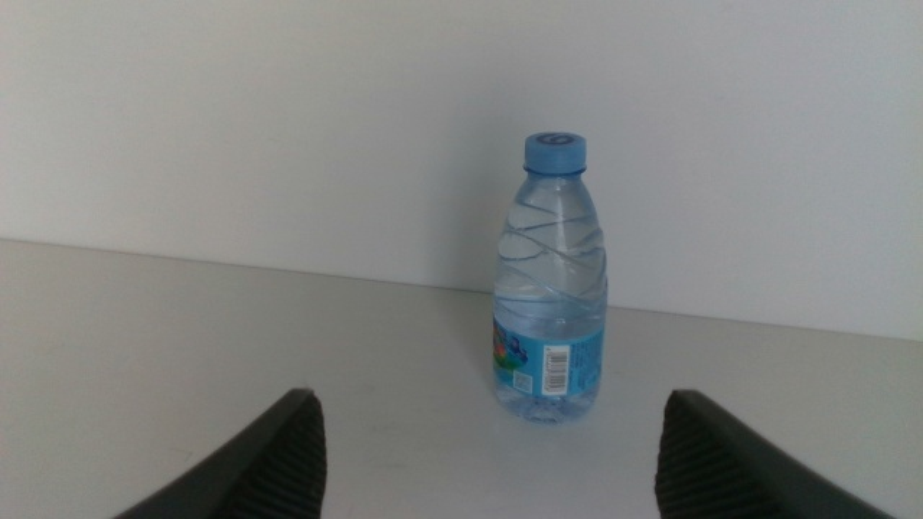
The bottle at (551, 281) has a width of 6.2 centimetres.
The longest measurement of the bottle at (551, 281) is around 16.6 centimetres.
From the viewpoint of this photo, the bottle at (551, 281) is 35.2 centimetres away.
